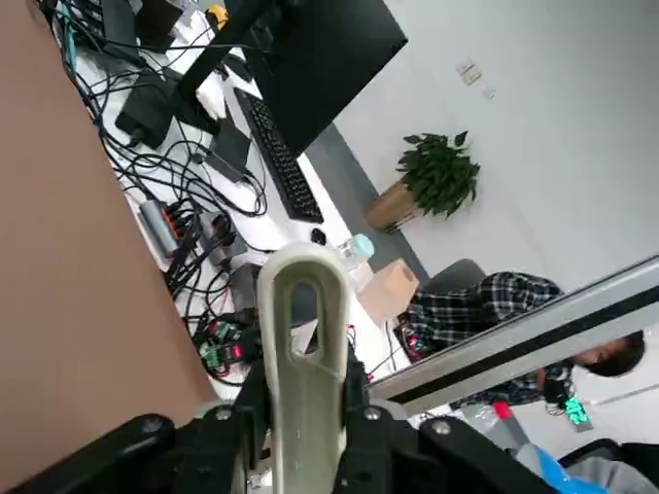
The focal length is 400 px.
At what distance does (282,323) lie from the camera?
0.133 metres

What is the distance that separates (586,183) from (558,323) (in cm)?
302.5

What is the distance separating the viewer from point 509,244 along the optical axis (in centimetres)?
311.0

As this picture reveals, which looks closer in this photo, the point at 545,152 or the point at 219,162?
the point at 219,162

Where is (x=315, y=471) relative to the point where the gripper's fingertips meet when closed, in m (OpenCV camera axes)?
(0.002, 0.033, -0.005)

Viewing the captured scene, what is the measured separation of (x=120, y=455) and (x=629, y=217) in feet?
11.071

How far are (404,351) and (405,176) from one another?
2.293 metres

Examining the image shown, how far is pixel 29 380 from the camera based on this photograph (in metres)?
0.408

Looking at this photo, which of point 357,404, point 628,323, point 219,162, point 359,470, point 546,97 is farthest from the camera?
point 546,97

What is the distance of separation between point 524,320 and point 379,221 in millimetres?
3017

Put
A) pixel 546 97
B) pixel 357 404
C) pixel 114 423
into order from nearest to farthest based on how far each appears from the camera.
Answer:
pixel 357 404
pixel 114 423
pixel 546 97

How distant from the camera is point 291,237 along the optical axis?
94.7cm

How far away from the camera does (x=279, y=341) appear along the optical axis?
135 millimetres

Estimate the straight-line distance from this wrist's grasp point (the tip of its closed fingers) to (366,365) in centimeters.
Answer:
77.1

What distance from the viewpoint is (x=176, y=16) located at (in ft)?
2.945

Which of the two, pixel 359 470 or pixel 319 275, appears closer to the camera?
pixel 359 470

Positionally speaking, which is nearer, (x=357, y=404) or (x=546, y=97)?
(x=357, y=404)

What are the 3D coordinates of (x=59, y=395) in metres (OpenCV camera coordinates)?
(-0.289, 0.152, 0.420)

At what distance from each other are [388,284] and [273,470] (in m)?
0.869

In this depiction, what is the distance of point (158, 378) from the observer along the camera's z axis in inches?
20.16

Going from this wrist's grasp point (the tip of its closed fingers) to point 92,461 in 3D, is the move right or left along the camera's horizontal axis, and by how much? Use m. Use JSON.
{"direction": "left", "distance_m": 0.046}

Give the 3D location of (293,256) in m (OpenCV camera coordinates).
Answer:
(-0.011, 0.001, 0.120)

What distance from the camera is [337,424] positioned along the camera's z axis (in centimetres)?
14.5

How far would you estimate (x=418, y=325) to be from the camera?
1638 mm

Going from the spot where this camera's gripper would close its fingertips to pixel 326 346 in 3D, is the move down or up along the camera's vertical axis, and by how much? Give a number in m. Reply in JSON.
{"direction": "up", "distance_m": 0.018}

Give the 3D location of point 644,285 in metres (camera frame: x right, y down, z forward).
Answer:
(0.224, 0.024, 0.284)

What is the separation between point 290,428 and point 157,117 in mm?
751
